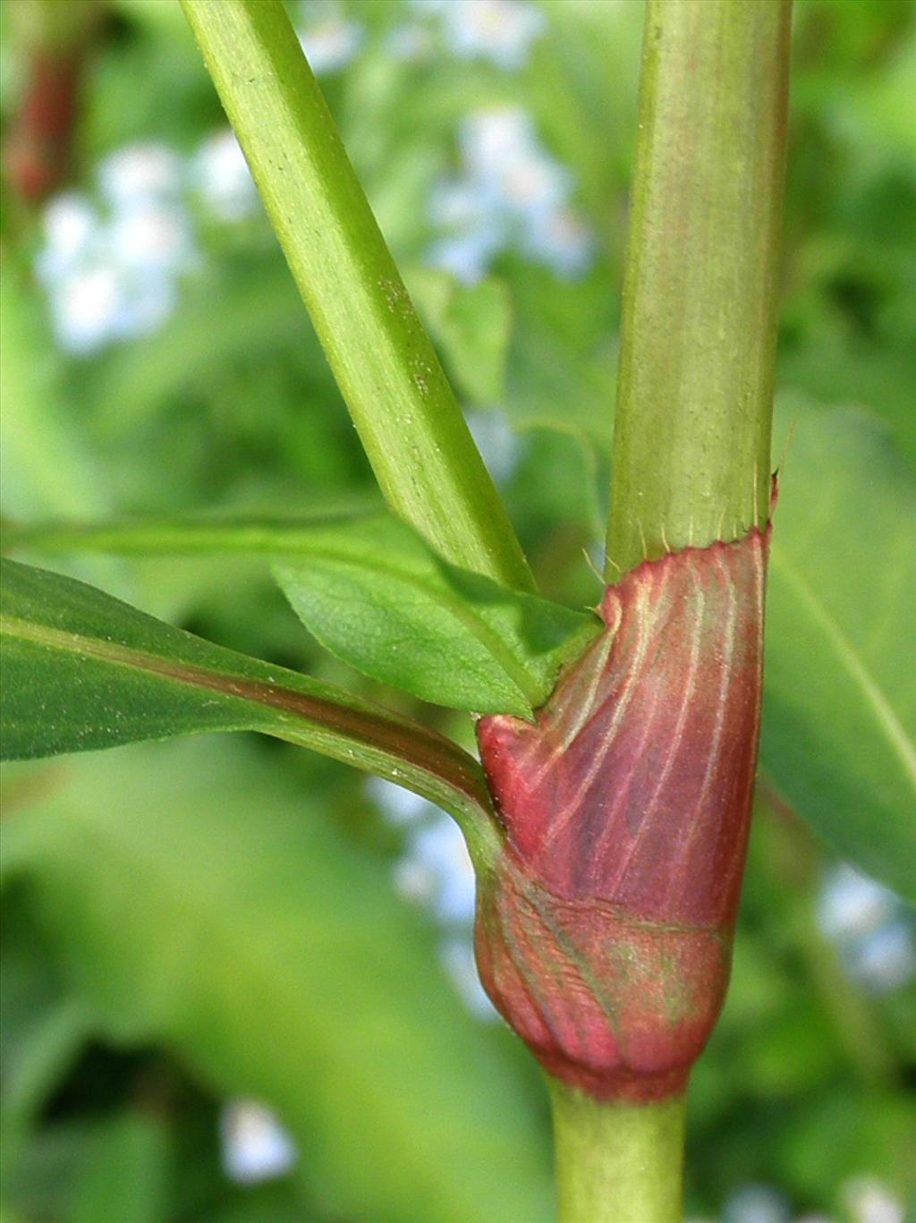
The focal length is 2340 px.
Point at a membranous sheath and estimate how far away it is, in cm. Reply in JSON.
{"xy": [629, 826], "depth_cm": 6.6}
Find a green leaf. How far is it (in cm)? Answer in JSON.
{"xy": [429, 619], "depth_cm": 6.5}
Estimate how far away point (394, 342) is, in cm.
6.5
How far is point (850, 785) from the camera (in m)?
0.079
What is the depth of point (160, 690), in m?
0.068
